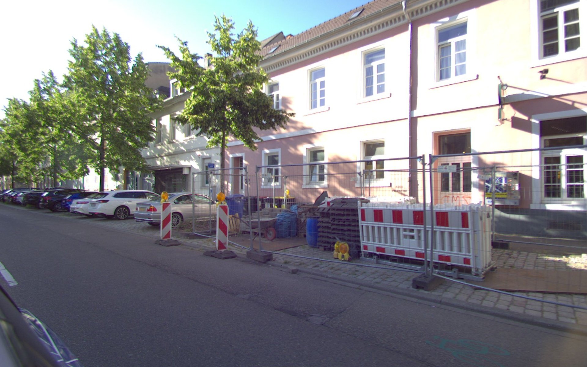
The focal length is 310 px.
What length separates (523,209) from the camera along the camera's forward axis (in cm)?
939

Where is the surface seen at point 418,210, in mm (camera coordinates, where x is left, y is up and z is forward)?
(-2332, -491, 5478)

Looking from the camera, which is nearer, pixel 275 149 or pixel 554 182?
pixel 554 182

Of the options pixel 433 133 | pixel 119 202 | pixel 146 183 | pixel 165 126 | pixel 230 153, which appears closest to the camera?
pixel 433 133

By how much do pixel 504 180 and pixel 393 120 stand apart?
14.4ft

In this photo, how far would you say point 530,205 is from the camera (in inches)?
366

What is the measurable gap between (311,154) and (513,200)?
28.0 ft

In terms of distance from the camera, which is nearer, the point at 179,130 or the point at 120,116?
the point at 120,116

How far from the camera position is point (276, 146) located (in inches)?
643

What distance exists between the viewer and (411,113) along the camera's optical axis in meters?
11.7

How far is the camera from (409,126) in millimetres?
11738

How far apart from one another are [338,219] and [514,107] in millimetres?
7132

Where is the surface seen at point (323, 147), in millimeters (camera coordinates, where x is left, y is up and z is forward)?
(-1633, 1634, 14509)

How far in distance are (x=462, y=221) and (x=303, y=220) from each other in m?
5.05

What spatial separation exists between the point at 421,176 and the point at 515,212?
303cm

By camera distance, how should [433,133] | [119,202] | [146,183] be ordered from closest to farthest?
1. [433,133]
2. [119,202]
3. [146,183]

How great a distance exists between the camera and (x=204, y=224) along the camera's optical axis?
11028mm

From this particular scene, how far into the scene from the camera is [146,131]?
22.5m

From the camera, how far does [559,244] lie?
7816mm

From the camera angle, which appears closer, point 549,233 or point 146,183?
point 549,233

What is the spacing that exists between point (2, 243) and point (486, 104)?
15305 mm

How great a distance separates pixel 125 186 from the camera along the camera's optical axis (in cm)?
3029

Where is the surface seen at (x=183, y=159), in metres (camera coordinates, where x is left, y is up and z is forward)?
(7.86, 1.63, 22.69)
